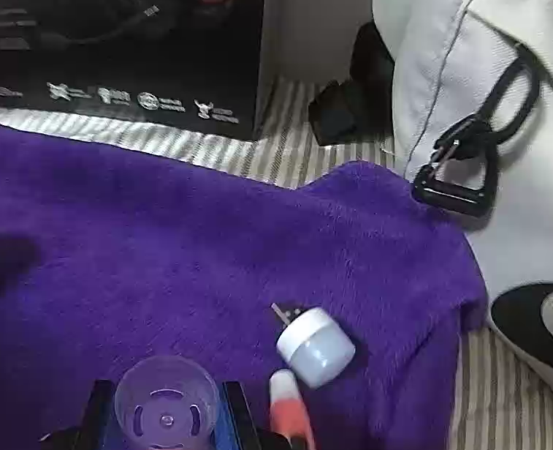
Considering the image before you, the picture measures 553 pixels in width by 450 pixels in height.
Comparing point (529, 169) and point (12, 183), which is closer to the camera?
point (529, 169)

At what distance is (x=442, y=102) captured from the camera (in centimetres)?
16.2

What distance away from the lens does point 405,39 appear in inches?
6.98

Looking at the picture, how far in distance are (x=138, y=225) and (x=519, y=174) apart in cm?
16.2

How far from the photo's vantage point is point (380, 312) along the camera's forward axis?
178 millimetres

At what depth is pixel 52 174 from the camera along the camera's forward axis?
19.8cm

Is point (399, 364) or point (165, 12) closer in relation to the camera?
point (399, 364)

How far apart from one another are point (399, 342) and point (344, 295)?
31 mm

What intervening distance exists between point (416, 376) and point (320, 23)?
0.814ft

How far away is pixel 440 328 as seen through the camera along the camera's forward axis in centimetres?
15.7

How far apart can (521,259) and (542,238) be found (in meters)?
0.014

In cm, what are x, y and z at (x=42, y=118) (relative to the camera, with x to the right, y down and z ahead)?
(-15.5, -7.8, 27.0)

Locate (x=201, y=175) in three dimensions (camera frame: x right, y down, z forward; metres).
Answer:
(-0.031, -0.021, 0.190)

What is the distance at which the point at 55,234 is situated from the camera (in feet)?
0.645

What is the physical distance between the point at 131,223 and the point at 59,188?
43 millimetres

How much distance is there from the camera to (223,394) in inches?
4.48

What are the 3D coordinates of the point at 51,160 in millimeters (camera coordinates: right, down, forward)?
(-107, -34, 196)

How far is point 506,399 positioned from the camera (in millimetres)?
179

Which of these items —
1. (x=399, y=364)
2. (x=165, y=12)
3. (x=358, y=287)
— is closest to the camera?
(x=399, y=364)

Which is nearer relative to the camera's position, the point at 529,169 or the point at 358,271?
the point at 529,169

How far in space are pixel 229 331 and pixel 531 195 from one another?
5.09 inches

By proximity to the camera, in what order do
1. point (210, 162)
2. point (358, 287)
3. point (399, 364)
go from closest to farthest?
point (399, 364)
point (358, 287)
point (210, 162)

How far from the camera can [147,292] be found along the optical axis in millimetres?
183
